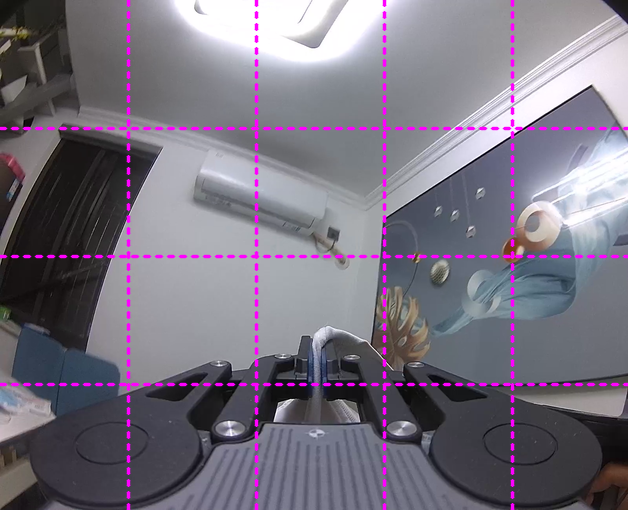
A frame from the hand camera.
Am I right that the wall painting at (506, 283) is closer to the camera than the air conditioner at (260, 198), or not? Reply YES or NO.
YES.
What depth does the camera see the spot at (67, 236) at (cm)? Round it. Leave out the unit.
142
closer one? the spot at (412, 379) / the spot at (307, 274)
spot at (412, 379)
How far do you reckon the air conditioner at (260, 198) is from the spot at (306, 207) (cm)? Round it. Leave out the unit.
29
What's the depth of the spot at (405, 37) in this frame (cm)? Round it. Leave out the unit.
94
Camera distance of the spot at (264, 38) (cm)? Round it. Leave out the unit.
105
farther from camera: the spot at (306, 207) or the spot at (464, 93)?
spot at (306, 207)
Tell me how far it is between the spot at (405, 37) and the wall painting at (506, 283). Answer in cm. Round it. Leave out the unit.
112
